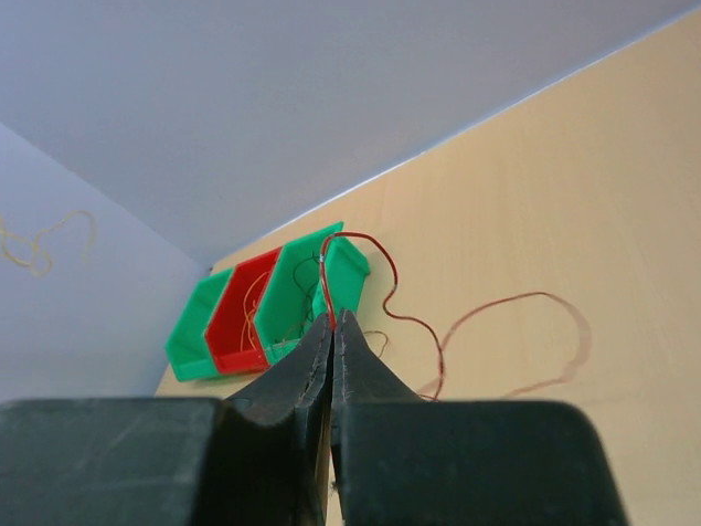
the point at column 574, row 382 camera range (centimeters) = 35
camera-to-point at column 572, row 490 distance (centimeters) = 3
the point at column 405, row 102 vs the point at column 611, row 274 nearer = point at column 611, row 274
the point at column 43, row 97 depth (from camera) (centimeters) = 78
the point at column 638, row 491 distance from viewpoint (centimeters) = 28
